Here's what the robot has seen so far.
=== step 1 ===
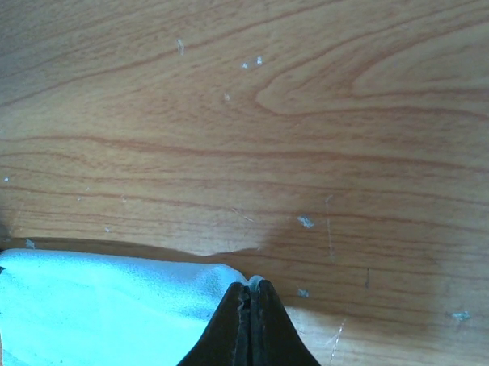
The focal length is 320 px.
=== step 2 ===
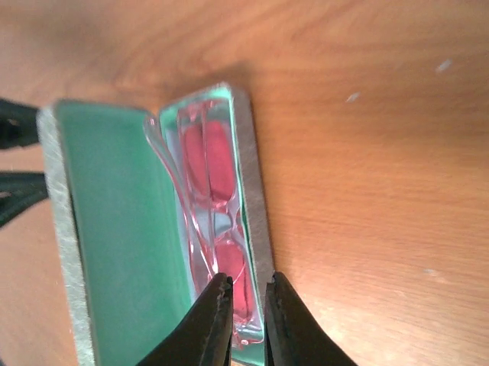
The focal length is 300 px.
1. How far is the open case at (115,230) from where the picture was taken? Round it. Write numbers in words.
seventeen centimetres
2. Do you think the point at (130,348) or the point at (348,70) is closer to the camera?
the point at (348,70)
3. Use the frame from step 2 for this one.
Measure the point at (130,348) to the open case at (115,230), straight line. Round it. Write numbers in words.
seven centimetres
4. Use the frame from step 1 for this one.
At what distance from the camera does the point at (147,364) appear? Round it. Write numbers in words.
twelve centimetres
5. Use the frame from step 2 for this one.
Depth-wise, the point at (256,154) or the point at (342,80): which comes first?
the point at (342,80)
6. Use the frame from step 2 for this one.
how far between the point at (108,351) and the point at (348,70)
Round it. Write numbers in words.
eighteen centimetres
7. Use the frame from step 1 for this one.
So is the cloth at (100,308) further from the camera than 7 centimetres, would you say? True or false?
true
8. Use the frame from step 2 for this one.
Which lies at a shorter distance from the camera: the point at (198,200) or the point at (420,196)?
the point at (420,196)
